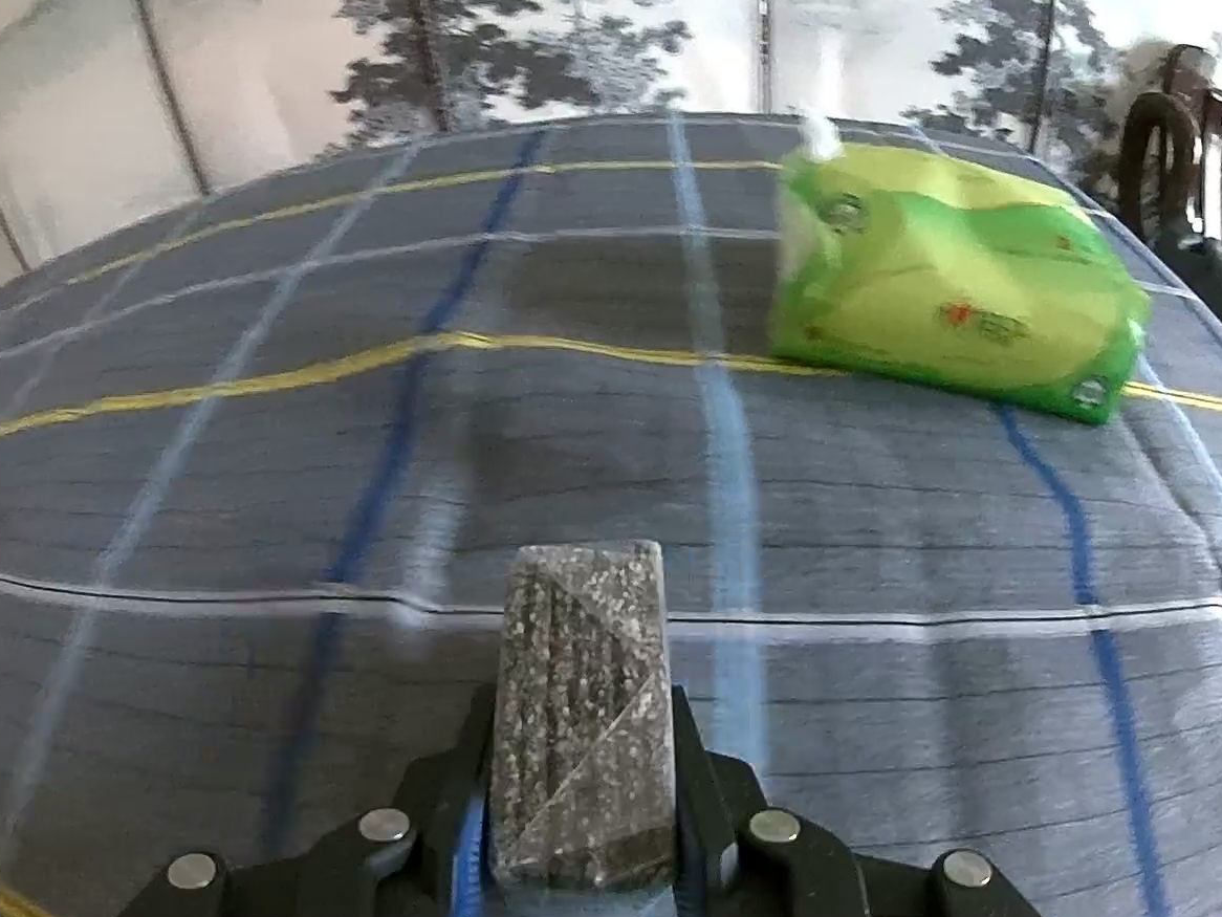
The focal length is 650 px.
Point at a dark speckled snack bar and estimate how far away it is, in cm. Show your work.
Pixel: (584, 710)
Opposite edges: (496, 717), (671, 717)
Size in the image = 671 - 496 = 175 px
Actual size ≈ 2.6 cm
Depth = focal length × actual size / size in the image = 650 × 2.6 / 175 = 9.7 cm
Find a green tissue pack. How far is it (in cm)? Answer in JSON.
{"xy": [956, 290], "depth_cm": 16.4}
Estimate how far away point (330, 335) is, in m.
0.26
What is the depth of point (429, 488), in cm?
18.7
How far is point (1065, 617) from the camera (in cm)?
13.5
